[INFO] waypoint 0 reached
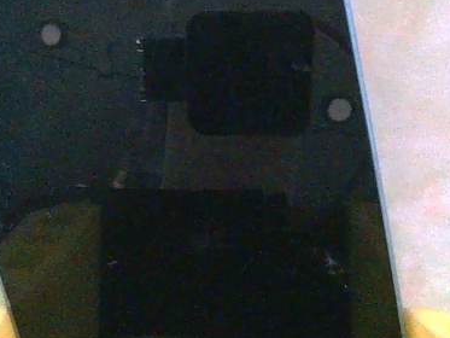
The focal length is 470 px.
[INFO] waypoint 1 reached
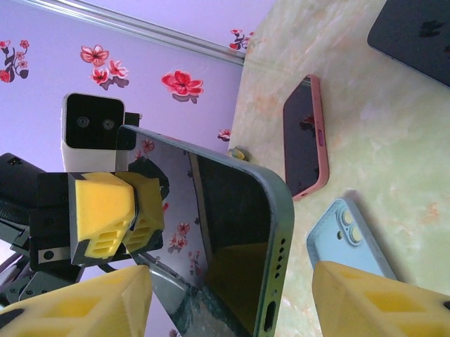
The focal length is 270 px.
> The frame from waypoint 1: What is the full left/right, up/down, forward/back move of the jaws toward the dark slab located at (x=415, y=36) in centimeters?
right 14; up 8; forward 15
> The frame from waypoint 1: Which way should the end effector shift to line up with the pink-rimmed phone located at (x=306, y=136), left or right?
right
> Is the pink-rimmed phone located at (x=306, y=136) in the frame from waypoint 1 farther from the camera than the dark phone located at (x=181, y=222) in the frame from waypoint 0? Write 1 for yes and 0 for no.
1
